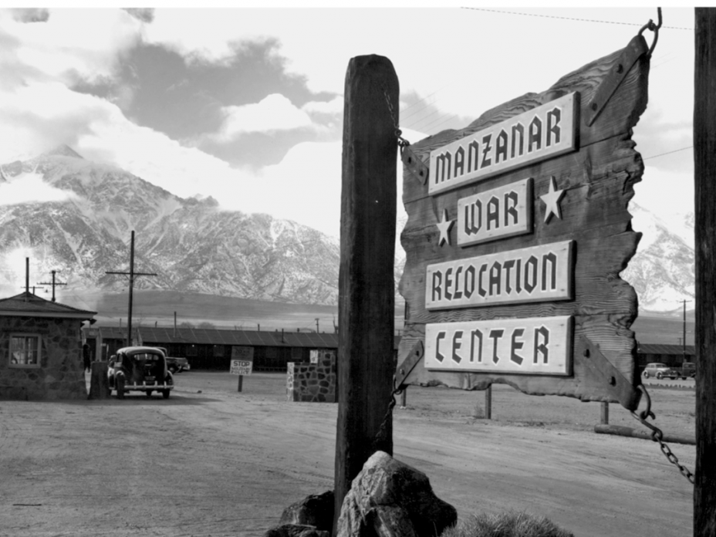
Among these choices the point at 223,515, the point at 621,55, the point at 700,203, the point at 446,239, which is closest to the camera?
the point at 700,203

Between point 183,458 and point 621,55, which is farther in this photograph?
point 183,458

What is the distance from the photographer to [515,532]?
3.67 m

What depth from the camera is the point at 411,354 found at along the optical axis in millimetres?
4332

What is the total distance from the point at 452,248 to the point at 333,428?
41.2 feet

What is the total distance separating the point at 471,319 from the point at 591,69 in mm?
1332

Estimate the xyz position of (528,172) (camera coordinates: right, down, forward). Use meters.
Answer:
(0.79, -0.44, 3.54)

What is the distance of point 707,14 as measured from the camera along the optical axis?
8.30 feet

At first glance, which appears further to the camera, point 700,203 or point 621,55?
point 621,55

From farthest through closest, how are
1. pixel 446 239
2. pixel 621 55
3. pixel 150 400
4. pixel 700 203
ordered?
1. pixel 150 400
2. pixel 446 239
3. pixel 621 55
4. pixel 700 203

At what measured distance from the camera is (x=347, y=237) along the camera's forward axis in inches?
174

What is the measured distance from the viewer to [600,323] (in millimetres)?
3078

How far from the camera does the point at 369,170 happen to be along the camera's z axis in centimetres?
443

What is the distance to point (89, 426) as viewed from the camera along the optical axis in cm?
1542

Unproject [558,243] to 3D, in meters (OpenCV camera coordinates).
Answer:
(0.86, -0.11, 3.29)

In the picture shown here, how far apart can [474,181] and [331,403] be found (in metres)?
21.6

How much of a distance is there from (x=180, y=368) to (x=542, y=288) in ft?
177

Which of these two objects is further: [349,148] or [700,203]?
[349,148]

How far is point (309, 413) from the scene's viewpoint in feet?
65.9

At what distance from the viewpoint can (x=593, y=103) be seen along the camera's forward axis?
3.14m

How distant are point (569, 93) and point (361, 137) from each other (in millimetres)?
1454

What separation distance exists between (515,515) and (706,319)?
186 centimetres

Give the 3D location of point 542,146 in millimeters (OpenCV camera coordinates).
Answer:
(830, -546, 3440)
